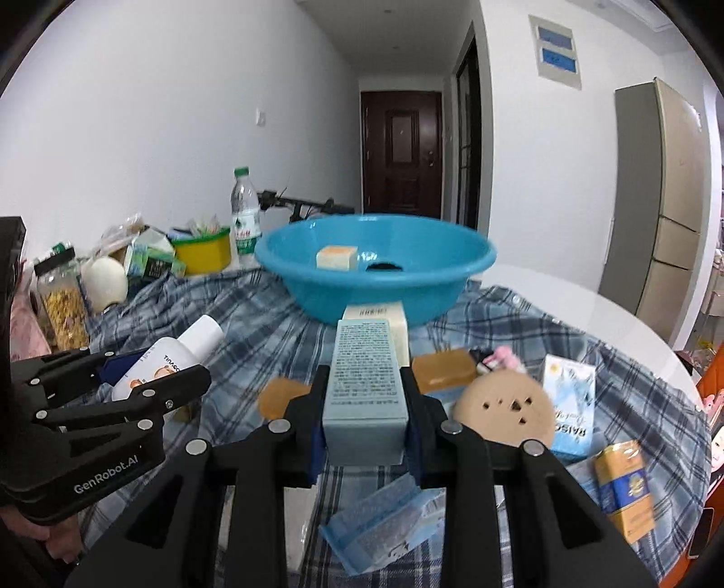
Seen from the camera, the spot at (399,129) lies at a depth of 351.5 cm.
The camera depth at the spot at (561,381) is 18.3 cm.
Of the spot at (380,260) and the spot at (294,411), nearest the camera position is the spot at (294,411).
Looking at the spot at (537,98) and the spot at (391,239), what sits nearer the lens is the spot at (391,239).
Looking through the camera, the spot at (153,270) is about 44.0 cm away.
